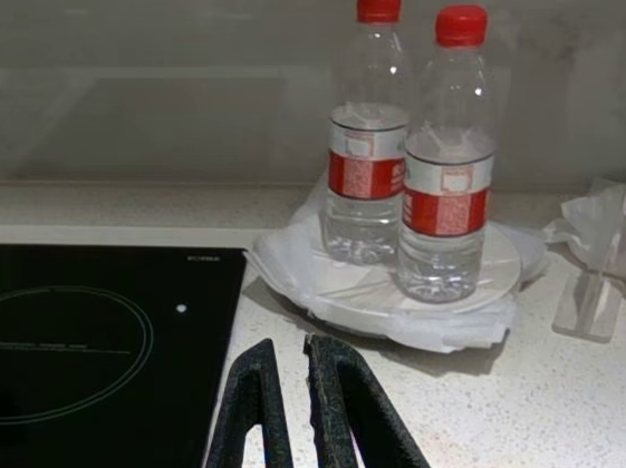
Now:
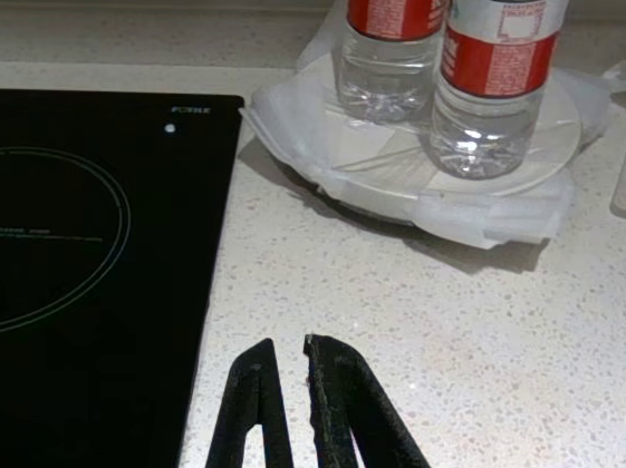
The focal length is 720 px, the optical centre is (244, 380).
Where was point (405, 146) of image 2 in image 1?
[379, 280]
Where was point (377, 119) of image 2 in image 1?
[356, 262]
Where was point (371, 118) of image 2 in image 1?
[351, 261]
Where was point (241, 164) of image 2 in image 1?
[245, 298]
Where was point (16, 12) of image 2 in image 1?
[64, 188]
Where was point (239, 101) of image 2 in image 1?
[243, 250]
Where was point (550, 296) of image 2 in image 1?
[503, 393]
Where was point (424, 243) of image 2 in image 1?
[397, 354]
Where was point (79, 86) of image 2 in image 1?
[113, 242]
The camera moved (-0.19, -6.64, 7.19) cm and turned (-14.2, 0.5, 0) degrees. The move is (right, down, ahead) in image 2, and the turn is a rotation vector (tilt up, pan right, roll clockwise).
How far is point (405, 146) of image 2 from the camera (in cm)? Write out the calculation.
Match in image 1: (379, 280)
Lens distortion: small
Corrected for the turn = (379, 280) rotated by (14.2, -0.5, 0) degrees = (382, 88)
Disparity in y = 88 − 146 = -58 px
Pixels from centre = 88 − 380 = -292 px
Depth = (focal length × move down − pixels from centre × move ahead) / disparity = (720 × (-6.64) − (-292) × 7.19) / (-58) = (-4780.8 − (-2099.48)) / (-58) = -2681.32 / (-58) = 46.2 cm
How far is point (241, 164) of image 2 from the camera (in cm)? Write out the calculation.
Match in image 1: (245, 298)
Lens distortion: small
Corrected for the turn = (245, 298) rotated by (14.2, -0.5, 0) degrees = (239, 108)
Disparity in y = 108 − 164 = -56 px
Pixels from centre = 108 − 380 = -272 px
Depth = (focal length × move down − pixels from centre × move ahead) / disparity = (720 × (-6.64) − (-272) × 7.19) / (-56) = (-4780.8 − (-1955.68)) / (-56) = -2825.12 / (-56) = 50.4 cm
